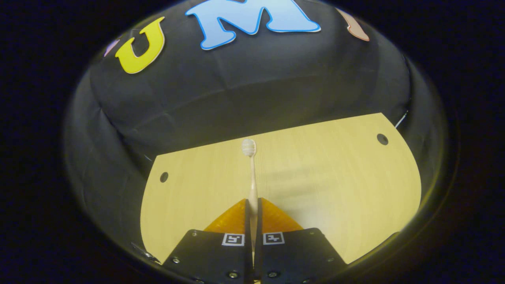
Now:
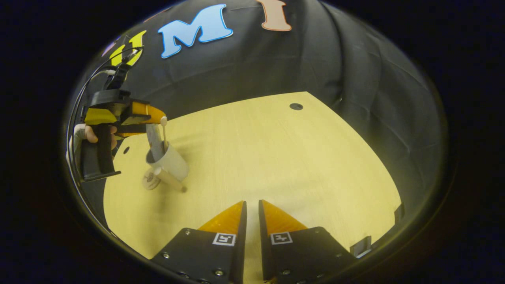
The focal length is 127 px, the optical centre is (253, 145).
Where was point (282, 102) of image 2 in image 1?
[367, 127]
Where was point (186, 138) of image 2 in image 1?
[270, 180]
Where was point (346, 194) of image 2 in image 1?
out of view
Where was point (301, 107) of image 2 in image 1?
[385, 137]
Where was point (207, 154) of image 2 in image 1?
[311, 209]
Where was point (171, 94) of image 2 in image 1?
[224, 105]
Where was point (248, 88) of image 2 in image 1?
[332, 104]
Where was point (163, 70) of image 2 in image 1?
[208, 68]
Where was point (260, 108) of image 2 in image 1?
[351, 135]
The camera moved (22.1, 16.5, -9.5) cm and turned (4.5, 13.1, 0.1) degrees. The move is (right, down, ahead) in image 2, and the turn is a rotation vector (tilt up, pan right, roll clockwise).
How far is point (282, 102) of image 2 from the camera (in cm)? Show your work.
Match in image 1: (367, 127)
Lens distortion: too large to triangulate
Depth by eye ≈ 51.7 cm
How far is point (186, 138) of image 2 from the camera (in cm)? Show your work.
Match in image 1: (270, 180)
Lens distortion: too large to triangulate
Depth by eye ≈ 42.7 cm
